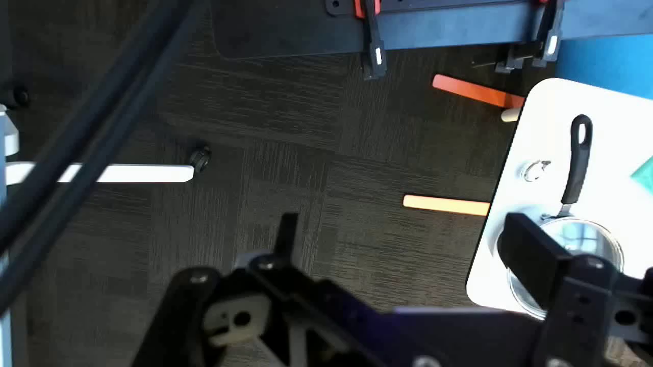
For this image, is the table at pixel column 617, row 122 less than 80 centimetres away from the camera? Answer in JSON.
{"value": true}
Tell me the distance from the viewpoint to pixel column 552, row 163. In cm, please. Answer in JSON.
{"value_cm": 62}
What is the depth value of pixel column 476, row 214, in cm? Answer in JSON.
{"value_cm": 129}
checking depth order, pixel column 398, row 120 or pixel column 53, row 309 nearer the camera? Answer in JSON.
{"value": "pixel column 398, row 120"}
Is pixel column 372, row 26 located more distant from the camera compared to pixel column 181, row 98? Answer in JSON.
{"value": false}
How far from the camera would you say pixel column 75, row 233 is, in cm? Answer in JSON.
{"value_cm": 134}
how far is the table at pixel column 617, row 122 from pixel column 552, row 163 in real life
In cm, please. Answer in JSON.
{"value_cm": 12}
